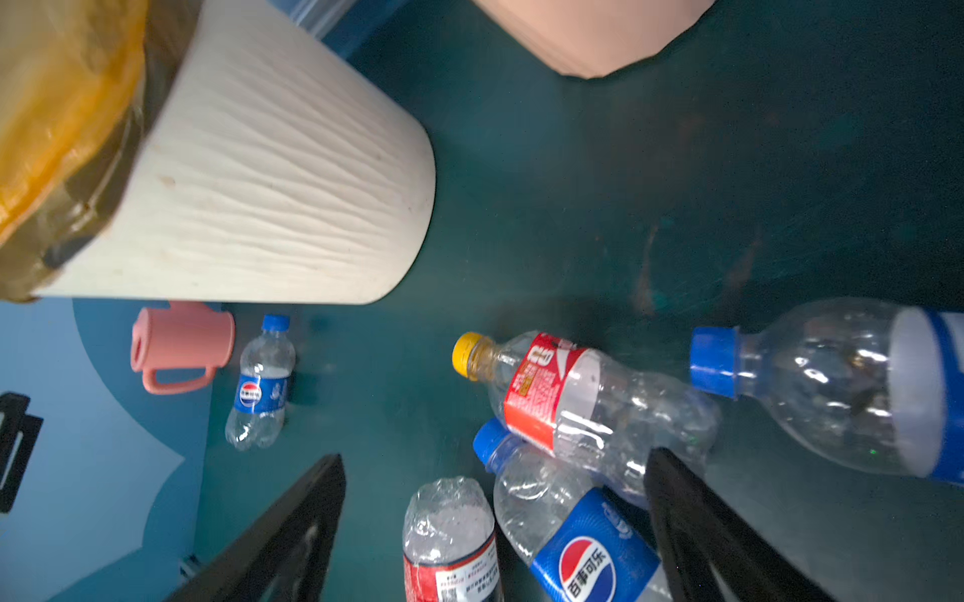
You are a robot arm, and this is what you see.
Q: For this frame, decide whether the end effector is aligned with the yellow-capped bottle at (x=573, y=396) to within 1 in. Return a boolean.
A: false
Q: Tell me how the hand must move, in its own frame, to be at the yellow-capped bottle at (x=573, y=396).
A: right 1.9 in; down 1.7 in; forward 2.7 in
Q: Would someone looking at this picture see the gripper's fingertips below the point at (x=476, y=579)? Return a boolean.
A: false
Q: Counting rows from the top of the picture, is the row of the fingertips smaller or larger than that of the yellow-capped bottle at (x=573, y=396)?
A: larger
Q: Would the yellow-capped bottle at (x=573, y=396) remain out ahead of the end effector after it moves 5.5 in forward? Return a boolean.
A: false
